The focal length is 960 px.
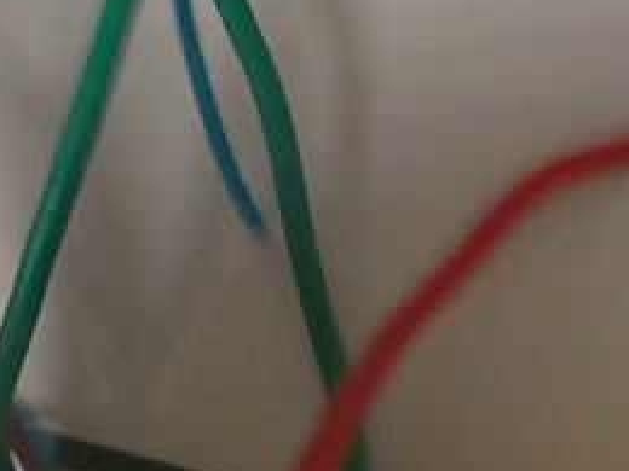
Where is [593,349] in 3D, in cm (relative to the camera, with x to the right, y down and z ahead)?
(2.7, 1.1, 9.7)

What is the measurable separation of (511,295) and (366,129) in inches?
0.88

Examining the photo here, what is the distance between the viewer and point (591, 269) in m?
0.097

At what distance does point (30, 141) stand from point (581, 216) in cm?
5.9

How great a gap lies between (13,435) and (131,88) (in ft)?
0.139

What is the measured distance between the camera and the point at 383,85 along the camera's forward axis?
9.9 cm

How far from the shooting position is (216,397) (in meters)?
0.104

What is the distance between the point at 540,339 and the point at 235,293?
0.032 meters

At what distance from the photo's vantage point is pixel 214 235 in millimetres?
103

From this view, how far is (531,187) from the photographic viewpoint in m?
0.097

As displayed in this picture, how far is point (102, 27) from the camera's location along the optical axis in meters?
0.101

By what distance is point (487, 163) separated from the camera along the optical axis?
0.320ft

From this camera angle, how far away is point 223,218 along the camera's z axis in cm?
10.2

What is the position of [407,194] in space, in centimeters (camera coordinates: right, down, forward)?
(0.9, -0.4, 9.9)

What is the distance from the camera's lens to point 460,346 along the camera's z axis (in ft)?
0.326

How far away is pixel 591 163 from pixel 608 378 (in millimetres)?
21

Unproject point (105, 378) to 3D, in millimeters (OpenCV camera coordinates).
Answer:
(-24, 16, 106)

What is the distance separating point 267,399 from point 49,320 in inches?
1.04
